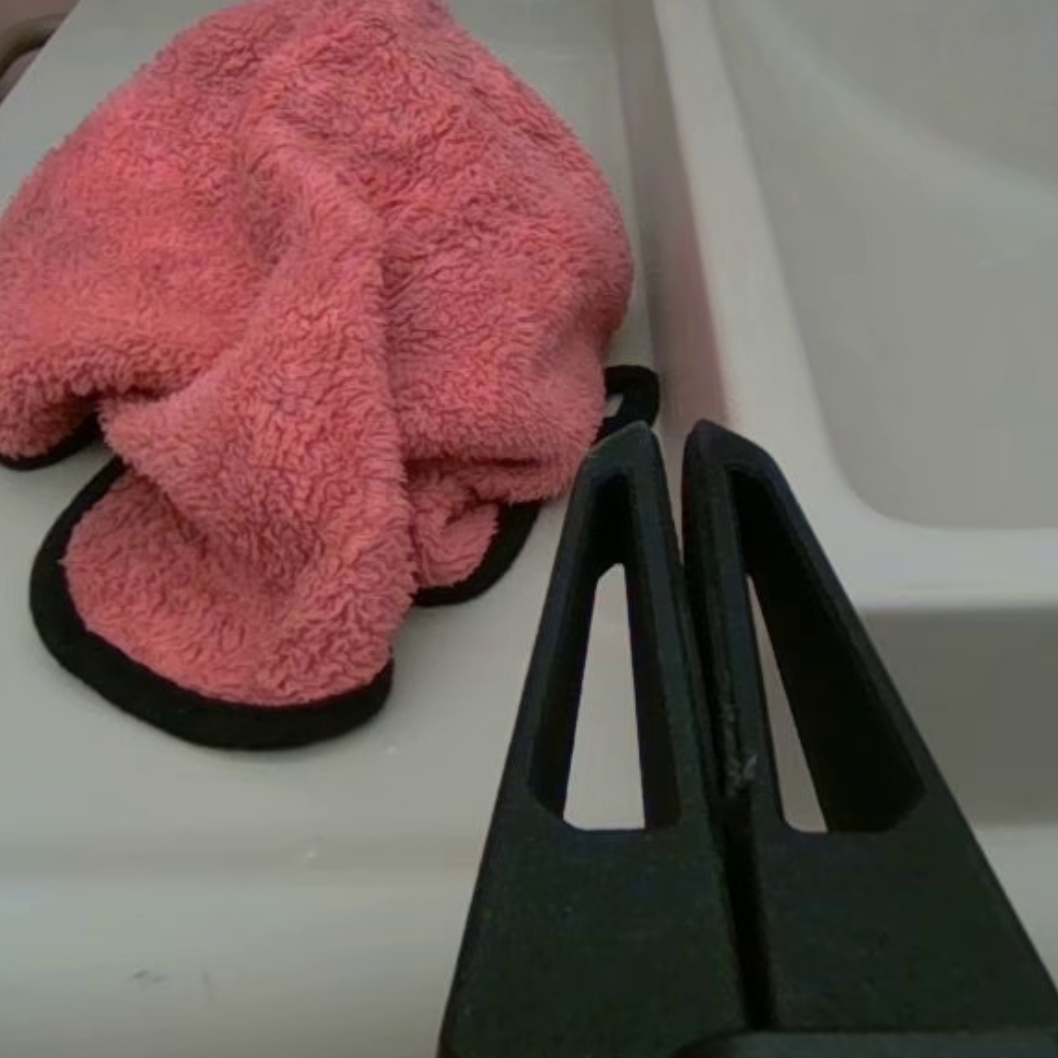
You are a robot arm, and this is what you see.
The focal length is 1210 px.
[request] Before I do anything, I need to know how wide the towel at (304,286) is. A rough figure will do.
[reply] About 6 in
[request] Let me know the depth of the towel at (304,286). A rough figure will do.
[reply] About 8 in
